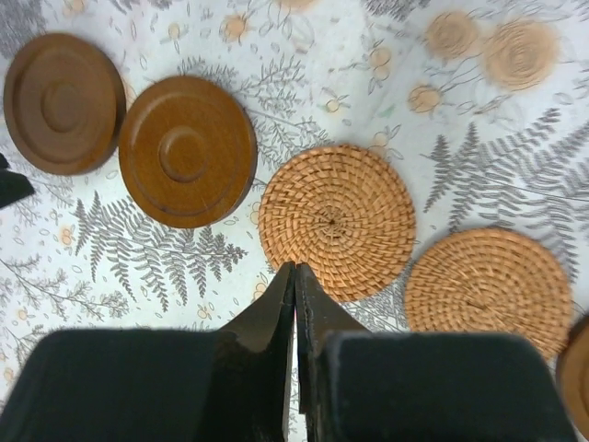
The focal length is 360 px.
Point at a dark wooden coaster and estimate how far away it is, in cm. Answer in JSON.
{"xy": [64, 92], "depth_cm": 28.2}
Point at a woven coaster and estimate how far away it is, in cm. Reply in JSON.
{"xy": [338, 214], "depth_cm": 24.1}
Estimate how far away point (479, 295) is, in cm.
22.4
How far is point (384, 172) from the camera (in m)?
0.231
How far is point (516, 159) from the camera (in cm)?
21.6
